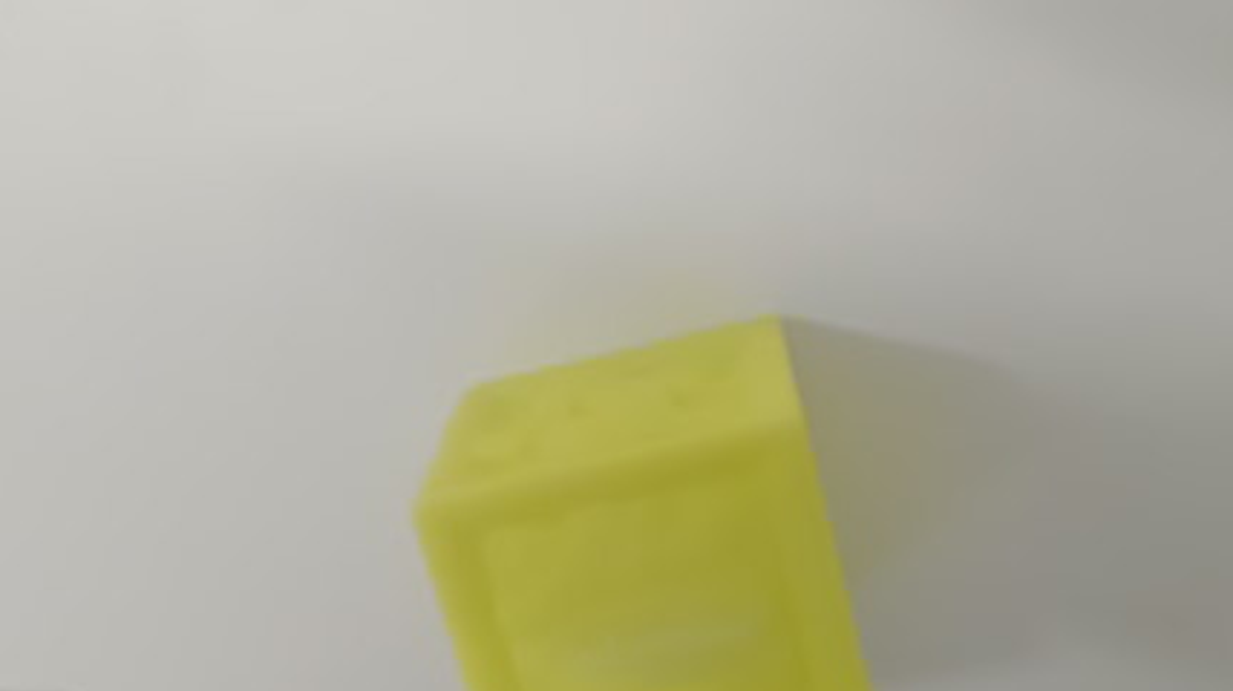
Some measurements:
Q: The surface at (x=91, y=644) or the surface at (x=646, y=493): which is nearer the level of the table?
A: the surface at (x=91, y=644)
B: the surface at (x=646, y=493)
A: A
